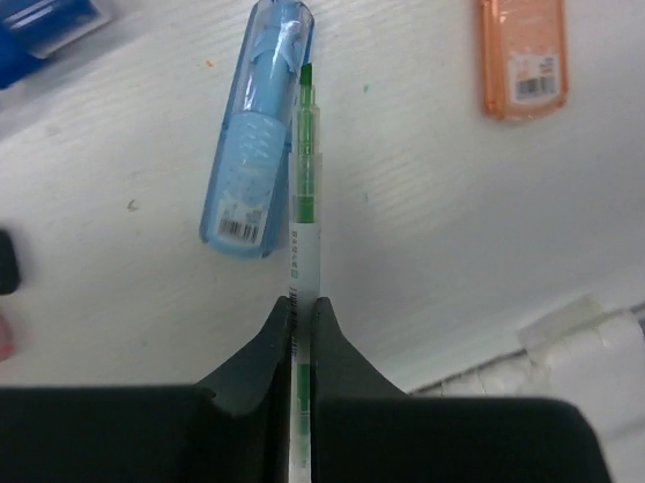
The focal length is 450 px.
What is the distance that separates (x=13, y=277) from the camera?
160 millimetres

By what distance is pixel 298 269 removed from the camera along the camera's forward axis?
135 millimetres

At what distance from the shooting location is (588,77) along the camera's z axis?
16.1 centimetres

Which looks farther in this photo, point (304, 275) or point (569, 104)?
point (569, 104)

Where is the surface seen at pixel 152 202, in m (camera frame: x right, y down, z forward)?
(-0.061, -0.014, 0.163)

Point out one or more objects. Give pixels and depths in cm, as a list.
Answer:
- thin green pen [306, 208]: 13.6 cm

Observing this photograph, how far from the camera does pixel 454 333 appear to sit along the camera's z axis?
0.598 ft

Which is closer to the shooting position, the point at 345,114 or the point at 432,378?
the point at 345,114

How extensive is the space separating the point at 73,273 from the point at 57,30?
8.3 cm

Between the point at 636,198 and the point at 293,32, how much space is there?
0.14m

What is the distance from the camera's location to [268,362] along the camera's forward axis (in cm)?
9.4

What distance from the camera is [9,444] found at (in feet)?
0.11

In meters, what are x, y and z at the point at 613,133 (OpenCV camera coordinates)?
(0.108, -0.040, 0.167)

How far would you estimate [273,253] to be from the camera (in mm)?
170

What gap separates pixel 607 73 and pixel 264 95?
0.403 feet

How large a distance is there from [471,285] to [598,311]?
57 millimetres

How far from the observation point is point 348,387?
78 mm

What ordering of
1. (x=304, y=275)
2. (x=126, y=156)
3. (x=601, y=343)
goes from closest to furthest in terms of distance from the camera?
(x=304, y=275), (x=126, y=156), (x=601, y=343)
